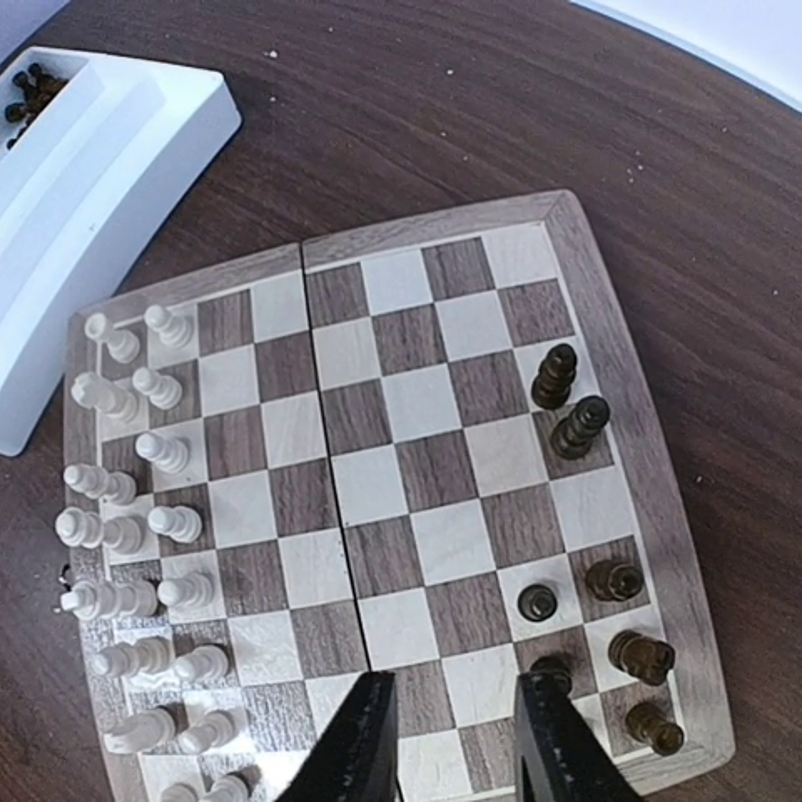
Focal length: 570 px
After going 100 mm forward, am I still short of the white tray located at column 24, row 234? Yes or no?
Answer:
yes
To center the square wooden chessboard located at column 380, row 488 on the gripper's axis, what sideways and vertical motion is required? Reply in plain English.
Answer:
It's 30 mm left and 42 mm down in the gripper's frame.
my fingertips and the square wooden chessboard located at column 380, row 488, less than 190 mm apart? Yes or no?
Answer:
yes
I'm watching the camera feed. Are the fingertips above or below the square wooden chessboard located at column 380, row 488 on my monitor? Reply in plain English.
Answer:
In the image, the fingertips are below the square wooden chessboard located at column 380, row 488.
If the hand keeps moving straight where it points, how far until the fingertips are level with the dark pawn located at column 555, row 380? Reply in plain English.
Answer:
Close to 138 mm.
